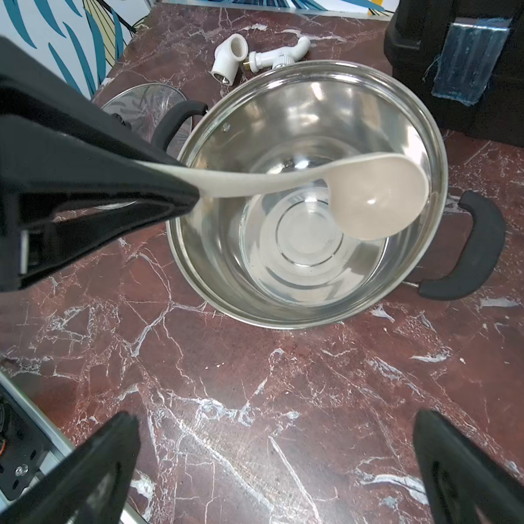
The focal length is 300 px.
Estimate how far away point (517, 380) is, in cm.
27.7
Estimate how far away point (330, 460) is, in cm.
29.8
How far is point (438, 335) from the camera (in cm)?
30.6
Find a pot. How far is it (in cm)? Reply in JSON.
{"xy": [266, 257], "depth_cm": 38.2}
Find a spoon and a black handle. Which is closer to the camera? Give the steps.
Spoon: pixel (377, 184), depth ≈ 26.4 cm
Black handle: pixel (470, 274), depth ≈ 20.4 cm
Comparison: 20.4 < 26.4
Closer: black handle
